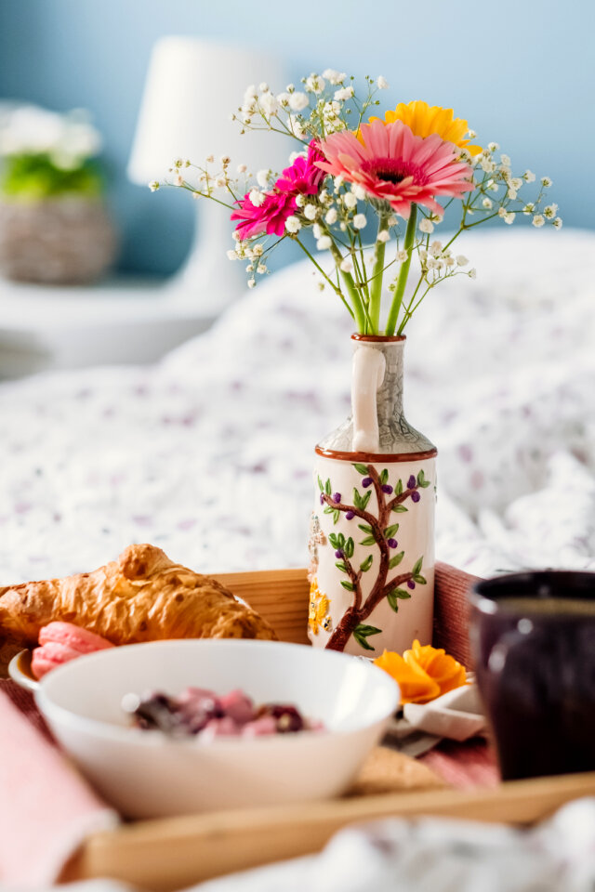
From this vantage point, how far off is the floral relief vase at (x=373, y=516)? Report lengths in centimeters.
about 94.7 cm
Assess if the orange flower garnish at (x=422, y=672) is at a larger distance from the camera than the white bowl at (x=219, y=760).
yes
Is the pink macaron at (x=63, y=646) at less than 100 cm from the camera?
yes
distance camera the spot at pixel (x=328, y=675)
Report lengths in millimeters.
about 784 mm
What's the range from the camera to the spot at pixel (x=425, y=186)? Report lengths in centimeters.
about 89.4 cm
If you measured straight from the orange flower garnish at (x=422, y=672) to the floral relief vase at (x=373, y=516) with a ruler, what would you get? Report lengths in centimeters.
about 10.2 cm
